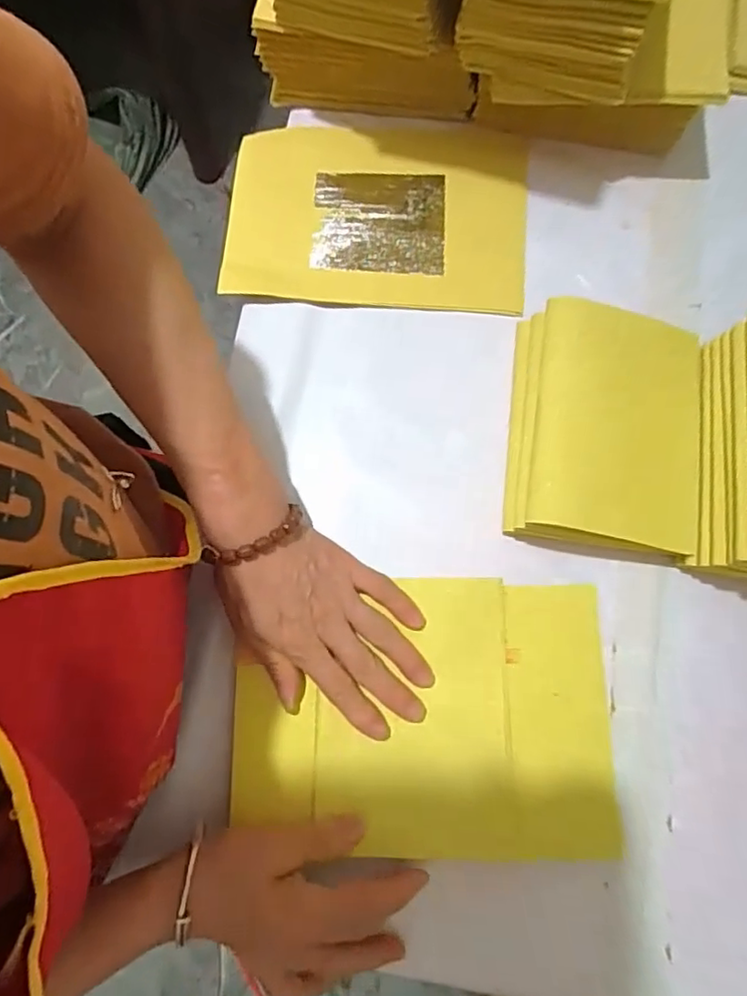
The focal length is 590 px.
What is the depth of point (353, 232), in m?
0.46
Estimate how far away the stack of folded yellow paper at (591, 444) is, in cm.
40.2
